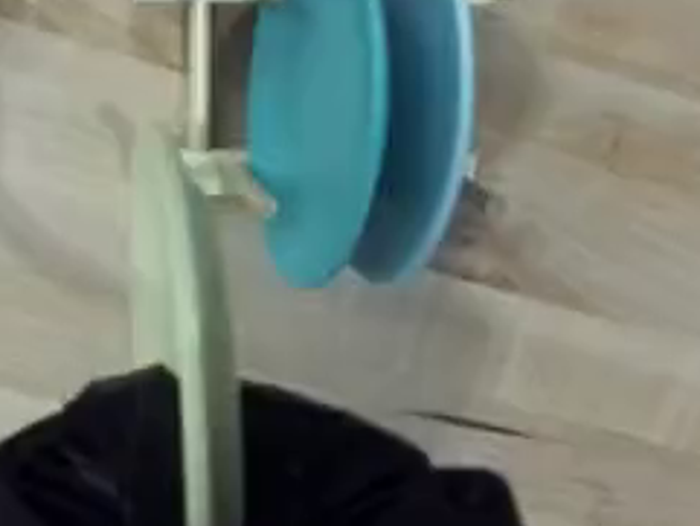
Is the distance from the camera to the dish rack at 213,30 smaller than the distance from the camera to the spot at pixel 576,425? yes
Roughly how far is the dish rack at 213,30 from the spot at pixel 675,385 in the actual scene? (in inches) Around 9.6 inches, point to point.
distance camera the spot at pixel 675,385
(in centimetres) Roughly 46.8 centimetres from the viewpoint.
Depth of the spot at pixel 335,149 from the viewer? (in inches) About 12.3 inches.
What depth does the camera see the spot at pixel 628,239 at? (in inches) It's about 17.5 inches away.
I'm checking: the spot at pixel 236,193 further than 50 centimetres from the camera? no
